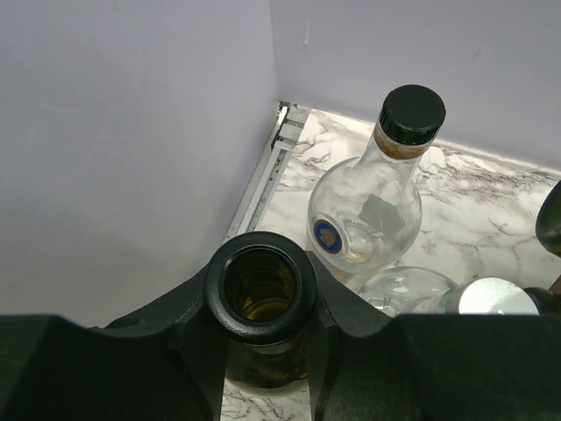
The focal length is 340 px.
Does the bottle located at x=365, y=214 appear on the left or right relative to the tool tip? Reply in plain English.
To line up with the bottle located at x=365, y=214, the gripper must shift right.
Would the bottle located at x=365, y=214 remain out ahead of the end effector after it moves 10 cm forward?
No.
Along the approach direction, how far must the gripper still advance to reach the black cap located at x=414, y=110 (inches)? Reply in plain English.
The forward distance from the fingertips along the gripper's axis to the black cap located at x=414, y=110 is 2.2 in.
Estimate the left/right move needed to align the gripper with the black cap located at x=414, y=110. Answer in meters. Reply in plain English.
In the left-right direction, the black cap located at x=414, y=110 is displaced from the claw by 0.067 m right.
